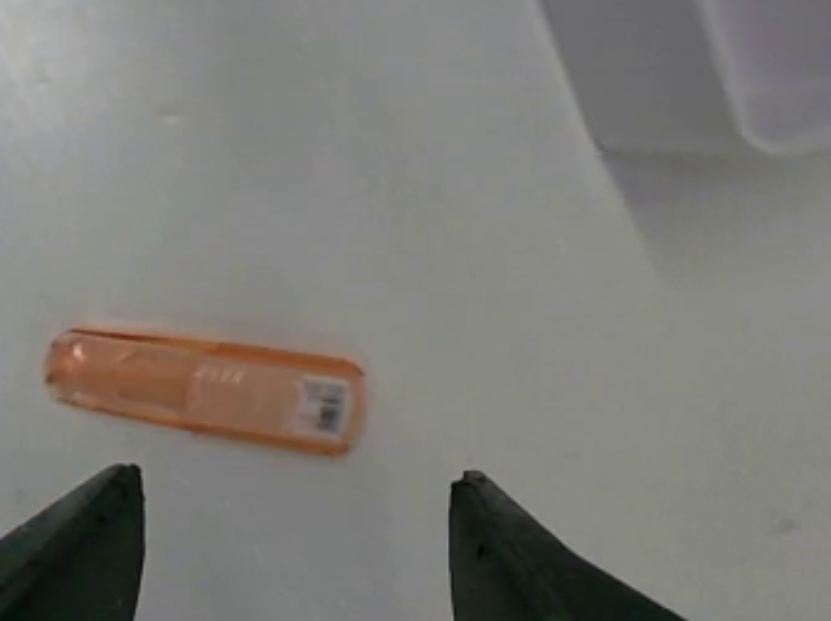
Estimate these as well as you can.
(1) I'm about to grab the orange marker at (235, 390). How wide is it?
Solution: 24 millimeters.
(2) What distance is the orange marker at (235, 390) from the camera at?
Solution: 256 millimeters.
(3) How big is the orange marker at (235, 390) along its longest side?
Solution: 84 millimeters.
